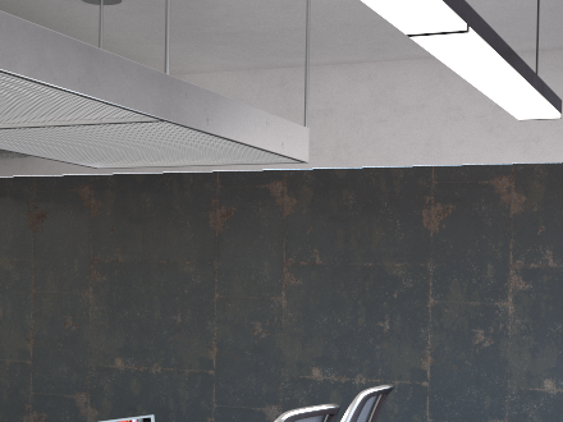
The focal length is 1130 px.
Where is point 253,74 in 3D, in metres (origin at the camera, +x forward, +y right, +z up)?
(9.29, -0.22, 1.09)

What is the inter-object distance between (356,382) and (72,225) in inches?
114

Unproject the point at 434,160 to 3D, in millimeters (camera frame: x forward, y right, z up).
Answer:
(8666, 1152, 375)

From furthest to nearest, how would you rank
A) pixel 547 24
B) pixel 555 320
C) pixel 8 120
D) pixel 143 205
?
1. pixel 143 205
2. pixel 555 320
3. pixel 547 24
4. pixel 8 120

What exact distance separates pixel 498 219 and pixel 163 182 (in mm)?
2827

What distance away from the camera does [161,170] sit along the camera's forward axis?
9.55 meters

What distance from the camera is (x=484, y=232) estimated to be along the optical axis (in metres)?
8.48

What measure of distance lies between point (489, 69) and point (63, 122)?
1.86m

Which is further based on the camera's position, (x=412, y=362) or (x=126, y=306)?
(x=126, y=306)

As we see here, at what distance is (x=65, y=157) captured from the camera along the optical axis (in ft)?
21.3

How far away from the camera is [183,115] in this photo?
4.97 m

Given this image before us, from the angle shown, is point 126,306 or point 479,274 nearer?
point 479,274

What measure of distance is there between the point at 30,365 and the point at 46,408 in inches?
16.5

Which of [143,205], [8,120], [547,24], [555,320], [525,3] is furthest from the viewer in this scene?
[143,205]

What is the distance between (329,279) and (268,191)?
886 mm

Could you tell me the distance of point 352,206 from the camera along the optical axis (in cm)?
889

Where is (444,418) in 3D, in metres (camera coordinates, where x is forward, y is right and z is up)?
(8.49, 1.23, -1.57)

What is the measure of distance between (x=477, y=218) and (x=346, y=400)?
5.70 ft

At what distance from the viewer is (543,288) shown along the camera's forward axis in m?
8.29

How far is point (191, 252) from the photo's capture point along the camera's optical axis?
30.8ft

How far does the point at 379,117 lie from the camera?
8861mm

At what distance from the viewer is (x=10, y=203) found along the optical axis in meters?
10.1

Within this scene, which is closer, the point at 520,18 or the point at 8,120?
the point at 8,120
